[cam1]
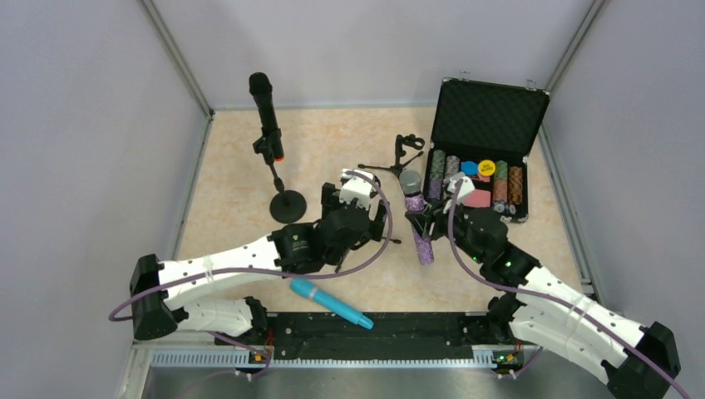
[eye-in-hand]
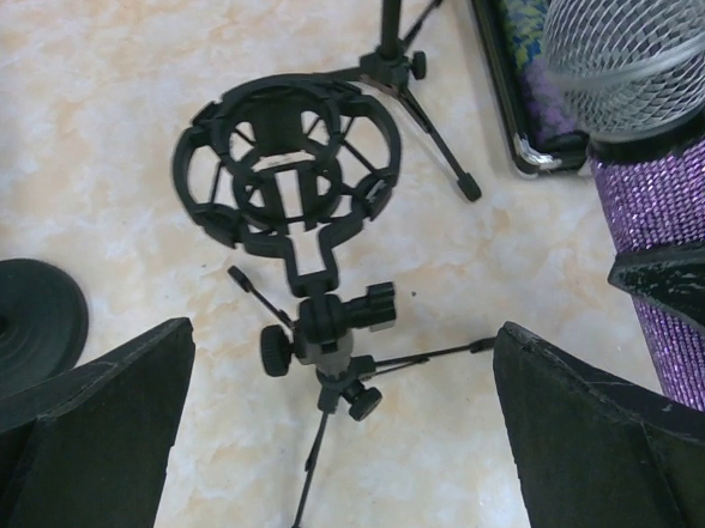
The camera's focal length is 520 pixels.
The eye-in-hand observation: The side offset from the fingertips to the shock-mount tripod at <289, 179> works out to 20 millimeters to the left.
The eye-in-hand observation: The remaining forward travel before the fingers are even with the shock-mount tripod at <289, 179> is 83 millimeters.
